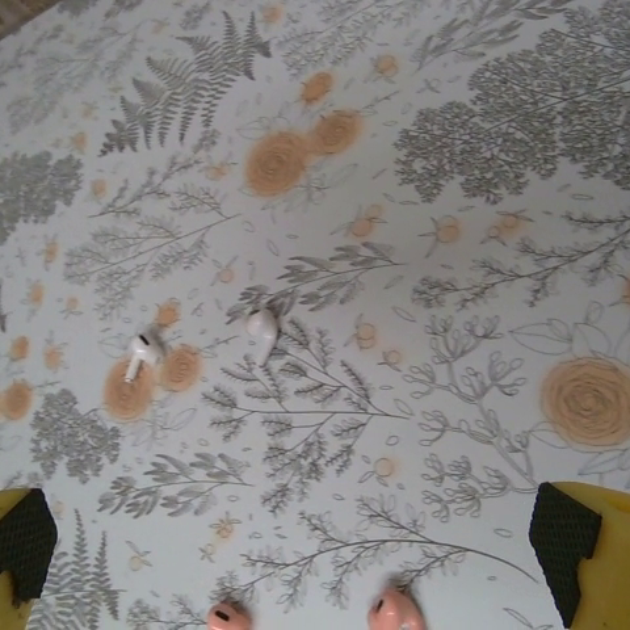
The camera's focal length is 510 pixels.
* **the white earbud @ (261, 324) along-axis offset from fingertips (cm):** 18.8
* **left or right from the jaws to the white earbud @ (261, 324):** left
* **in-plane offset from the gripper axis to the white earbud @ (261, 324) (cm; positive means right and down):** [-1.4, 5.5]
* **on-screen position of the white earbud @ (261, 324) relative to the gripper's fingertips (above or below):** above
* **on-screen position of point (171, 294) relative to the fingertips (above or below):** above
